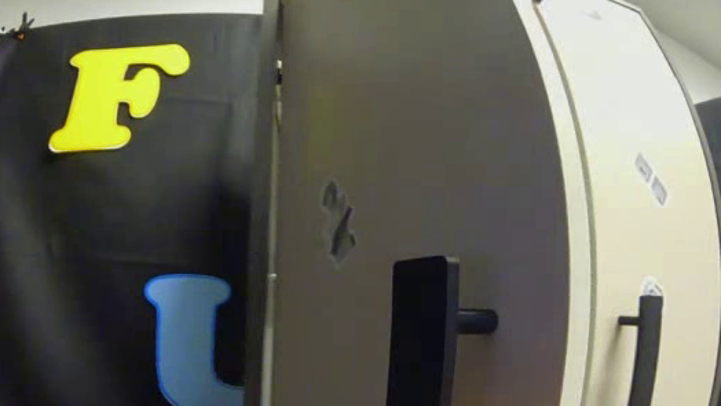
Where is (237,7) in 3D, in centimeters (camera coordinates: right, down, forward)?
(-27.7, -60.4, 103.1)

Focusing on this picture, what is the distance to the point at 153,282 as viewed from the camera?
2.420 ft

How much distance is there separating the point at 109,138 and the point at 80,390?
0.578 meters

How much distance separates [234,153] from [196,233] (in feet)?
0.693

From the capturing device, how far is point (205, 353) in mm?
729

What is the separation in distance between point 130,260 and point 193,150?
288mm

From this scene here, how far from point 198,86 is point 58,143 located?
335mm

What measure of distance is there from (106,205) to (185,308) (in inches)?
11.03

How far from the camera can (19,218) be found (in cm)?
66.4

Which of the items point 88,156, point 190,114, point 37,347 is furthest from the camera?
point 190,114

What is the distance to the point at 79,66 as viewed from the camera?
0.827 meters

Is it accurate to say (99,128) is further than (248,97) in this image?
No

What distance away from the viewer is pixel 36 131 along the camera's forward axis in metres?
0.738

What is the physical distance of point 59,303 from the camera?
0.648 metres

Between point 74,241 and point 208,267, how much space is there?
0.269m

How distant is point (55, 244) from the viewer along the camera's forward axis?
2.236 feet

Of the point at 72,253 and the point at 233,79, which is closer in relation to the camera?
the point at 72,253

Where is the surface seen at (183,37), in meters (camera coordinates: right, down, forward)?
(-0.388, -0.482, 0.950)

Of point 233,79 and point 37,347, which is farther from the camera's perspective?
point 233,79

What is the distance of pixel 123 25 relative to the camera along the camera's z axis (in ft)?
2.978

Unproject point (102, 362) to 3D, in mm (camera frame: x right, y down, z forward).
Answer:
(-465, 312, 644)

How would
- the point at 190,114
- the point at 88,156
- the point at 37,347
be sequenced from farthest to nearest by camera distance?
the point at 190,114
the point at 88,156
the point at 37,347

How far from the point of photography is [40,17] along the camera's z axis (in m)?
0.847
